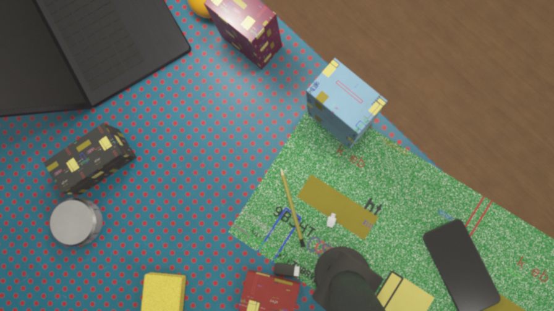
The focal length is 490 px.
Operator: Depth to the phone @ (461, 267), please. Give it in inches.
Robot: 32.5 in
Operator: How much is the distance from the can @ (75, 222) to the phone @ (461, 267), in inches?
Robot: 26.1 in
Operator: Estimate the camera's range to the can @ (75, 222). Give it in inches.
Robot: 33.6 in
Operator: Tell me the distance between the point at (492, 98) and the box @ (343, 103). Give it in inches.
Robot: 49.1 in
